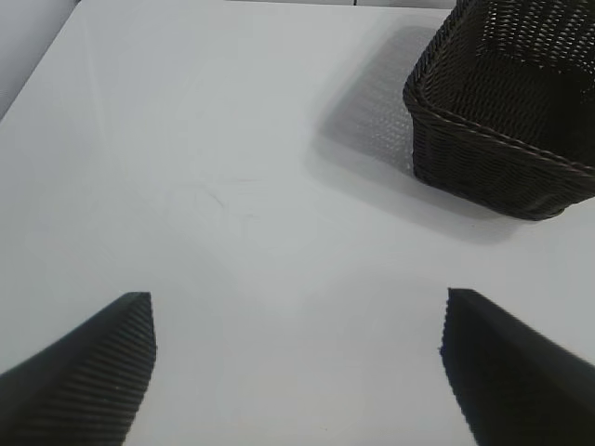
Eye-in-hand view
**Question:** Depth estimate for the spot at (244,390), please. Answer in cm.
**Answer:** roughly 34.1 centimeters

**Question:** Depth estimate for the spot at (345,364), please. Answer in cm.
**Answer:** roughly 35.6 centimeters

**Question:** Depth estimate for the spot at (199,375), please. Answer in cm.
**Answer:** roughly 34.7 centimeters

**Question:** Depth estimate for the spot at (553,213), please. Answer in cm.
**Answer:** roughly 42.6 centimeters

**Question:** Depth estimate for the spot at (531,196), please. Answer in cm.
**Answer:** roughly 40.9 centimeters

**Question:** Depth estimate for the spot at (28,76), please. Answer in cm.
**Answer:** roughly 58.9 centimeters

